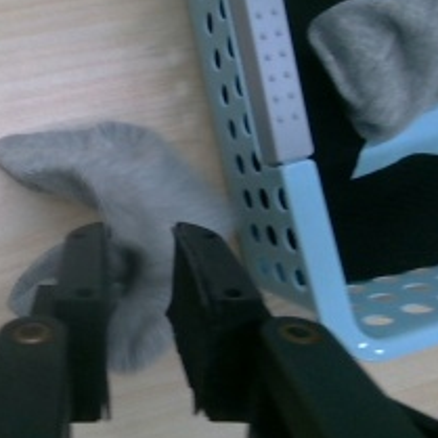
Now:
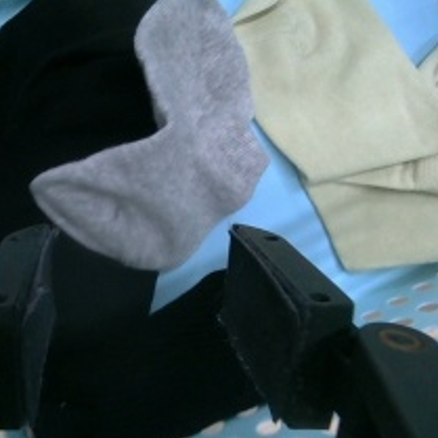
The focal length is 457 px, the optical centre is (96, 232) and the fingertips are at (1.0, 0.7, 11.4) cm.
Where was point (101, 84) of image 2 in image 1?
out of view
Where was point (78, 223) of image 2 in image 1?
[353, 59]
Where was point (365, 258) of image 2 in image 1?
out of view
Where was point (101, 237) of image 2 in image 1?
[365, 78]
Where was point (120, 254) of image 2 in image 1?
[372, 100]
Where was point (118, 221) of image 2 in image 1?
[389, 61]
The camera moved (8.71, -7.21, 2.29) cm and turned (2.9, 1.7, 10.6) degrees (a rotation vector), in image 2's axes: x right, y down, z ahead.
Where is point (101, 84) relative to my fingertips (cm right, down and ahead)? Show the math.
Match in image 1: out of view, so can't triangulate
Depth ~ 18.3 cm
Right of the camera = (x - centre x) * depth / focal length = (101 - 96) * 18.3 / 457 = 0.2 cm
Down from the camera = (y - centre y) * depth / focal length = (84 - 232) * 18.3 / 457 = -5.9 cm
From the fingertips = (right, down, depth) - fingertips = (0.2, -5.9, 18.3) - (1.0, 0.7, 11.4) = (-0.8, -6.6, 6.9) cm
Between the fingers? no
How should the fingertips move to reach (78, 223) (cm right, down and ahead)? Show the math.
Match in image 1: (353, 59)
Lens distortion: small
Corrected for the turn = (353, 59) rotated by (-2.9, -1.7, -10.6) degrees = (298, 46)
Disparity in x = 298 - 78 = 220 px
Pixels from centre = 298 - 96 = 202 px
Depth = (focal length * move right - pixels from centre * move ahead) / disparity = (457 * 8.71 - 202 * 2.29) / 220 = (3980.47 - 462.58) / 220 = 3517.89 / 220 = 16.0 cm
Right of the camera = (x - centre x) * depth / focal length = (78 - 96) * 16.0 / 457 = -0.6 cm
Down from the camera = (y - centre y) * depth / focal length = (223 - 232) * 16.0 / 457 = -0.3 cm
From the fingertips = (right, down, depth) - fingertips = (-0.6, -0.3, 16.0) - (1.0, 0.7, 11.4) = (-1.6, -1.0, 4.6) cm
Between the fingers? no
